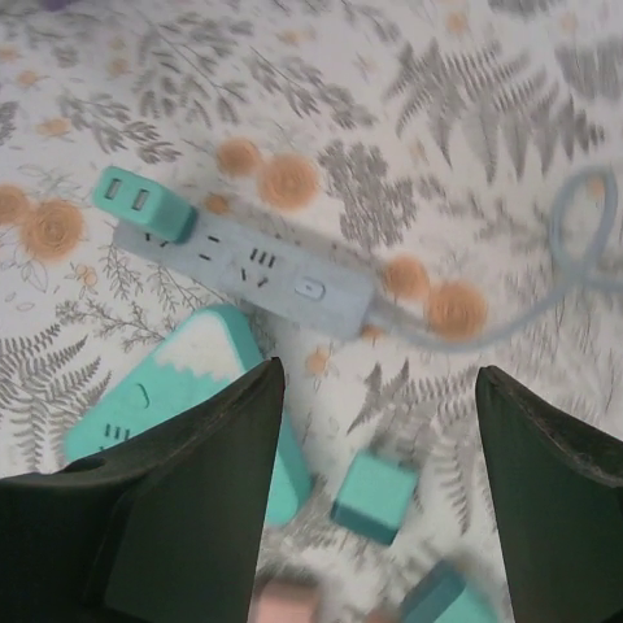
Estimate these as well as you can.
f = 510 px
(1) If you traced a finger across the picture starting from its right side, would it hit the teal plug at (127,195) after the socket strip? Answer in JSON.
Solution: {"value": "yes"}
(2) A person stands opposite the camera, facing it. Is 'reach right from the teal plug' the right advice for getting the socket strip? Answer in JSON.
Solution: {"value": "no"}
